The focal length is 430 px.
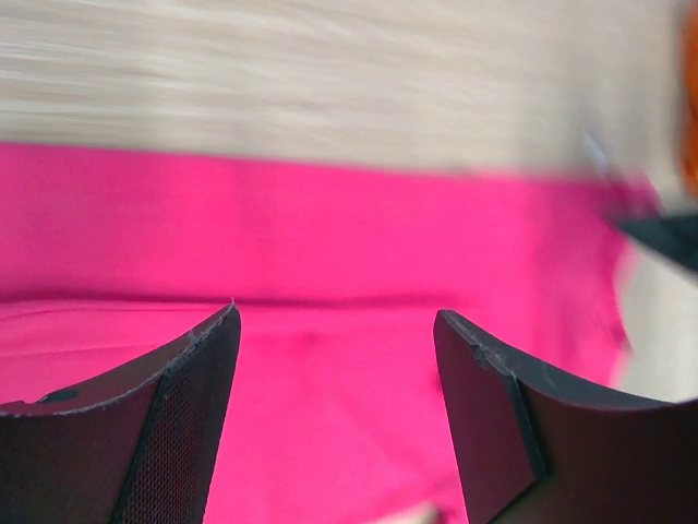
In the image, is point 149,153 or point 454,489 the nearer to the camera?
point 149,153

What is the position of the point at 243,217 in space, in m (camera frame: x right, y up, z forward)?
(-0.073, 0.032, 0.294)

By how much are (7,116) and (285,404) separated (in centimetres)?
25.0

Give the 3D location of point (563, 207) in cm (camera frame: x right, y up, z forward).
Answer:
(20.7, 5.5, 41.4)

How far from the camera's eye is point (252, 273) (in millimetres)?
300

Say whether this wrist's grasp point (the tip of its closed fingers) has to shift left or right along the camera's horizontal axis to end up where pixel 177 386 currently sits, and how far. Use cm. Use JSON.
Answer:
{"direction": "left", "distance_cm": 3.3}

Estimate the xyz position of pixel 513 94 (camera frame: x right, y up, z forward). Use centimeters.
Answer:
(14.7, 15.4, 38.5)

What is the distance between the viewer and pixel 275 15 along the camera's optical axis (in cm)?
29.4

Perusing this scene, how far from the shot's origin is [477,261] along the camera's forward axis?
375mm

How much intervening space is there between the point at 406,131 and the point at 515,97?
0.122 meters

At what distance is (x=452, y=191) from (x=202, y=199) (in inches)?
7.91

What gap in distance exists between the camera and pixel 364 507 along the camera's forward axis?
1.158 feet

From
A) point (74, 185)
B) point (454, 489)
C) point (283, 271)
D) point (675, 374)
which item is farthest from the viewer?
point (675, 374)

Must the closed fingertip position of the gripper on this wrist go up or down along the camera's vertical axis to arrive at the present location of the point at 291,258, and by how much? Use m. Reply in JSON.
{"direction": "up", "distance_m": 0.023}

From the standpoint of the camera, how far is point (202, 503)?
0.108 metres

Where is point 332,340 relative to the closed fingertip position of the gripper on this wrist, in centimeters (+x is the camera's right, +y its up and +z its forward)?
(-1.0, -4.0, 17.9)

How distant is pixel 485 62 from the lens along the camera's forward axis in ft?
1.212

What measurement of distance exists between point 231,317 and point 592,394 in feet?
0.339

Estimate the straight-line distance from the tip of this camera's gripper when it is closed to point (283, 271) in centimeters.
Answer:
16.6

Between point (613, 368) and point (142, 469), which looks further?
point (613, 368)

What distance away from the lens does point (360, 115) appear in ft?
1.069

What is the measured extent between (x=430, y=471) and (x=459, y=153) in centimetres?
27.8

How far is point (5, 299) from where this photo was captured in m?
0.244

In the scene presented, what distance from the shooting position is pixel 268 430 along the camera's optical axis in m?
0.315

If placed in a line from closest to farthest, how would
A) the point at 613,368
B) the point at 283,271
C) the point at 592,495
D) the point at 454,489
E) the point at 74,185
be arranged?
the point at 592,495 → the point at 74,185 → the point at 283,271 → the point at 454,489 → the point at 613,368

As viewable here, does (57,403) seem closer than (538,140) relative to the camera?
Yes

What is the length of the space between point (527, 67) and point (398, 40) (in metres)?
0.136
